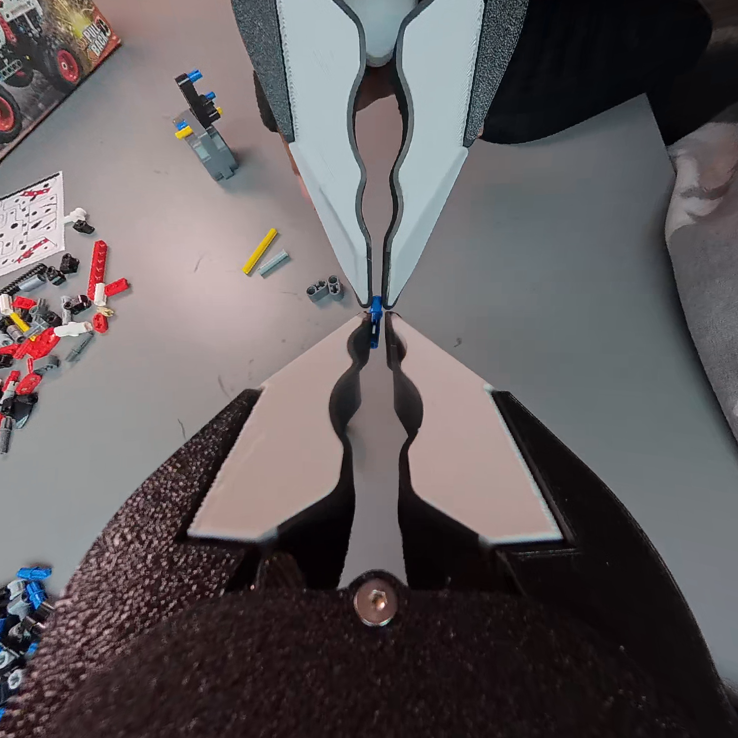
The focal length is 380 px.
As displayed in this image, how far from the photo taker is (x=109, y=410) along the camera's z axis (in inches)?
9.84

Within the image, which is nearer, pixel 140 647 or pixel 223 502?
pixel 140 647

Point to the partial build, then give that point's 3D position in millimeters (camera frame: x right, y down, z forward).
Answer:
[204, 127], at (-122, -182, 283)

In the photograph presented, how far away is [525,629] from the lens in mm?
49

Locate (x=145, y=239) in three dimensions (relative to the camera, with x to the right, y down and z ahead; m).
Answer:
(-0.176, -0.103, 0.304)

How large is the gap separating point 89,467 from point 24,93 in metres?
0.400

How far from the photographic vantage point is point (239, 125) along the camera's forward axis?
333 mm

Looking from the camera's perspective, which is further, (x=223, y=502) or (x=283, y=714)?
(x=223, y=502)

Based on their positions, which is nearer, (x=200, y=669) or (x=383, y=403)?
(x=200, y=669)

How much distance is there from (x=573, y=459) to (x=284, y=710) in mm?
65

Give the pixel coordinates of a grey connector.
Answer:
(325, 289)

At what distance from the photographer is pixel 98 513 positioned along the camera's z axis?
225 millimetres

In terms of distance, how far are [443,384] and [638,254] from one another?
189 mm

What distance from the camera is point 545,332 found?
0.206 meters

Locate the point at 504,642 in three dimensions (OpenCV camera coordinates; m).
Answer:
(0.017, 0.034, 0.048)

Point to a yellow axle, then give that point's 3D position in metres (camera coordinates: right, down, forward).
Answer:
(260, 250), at (-0.075, -0.084, 0.268)

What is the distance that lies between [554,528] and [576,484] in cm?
1.2

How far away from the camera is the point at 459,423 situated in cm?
8.7

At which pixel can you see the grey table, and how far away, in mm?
(541, 249), 225 mm

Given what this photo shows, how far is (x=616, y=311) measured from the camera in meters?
0.201

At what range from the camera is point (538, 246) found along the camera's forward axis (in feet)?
0.742
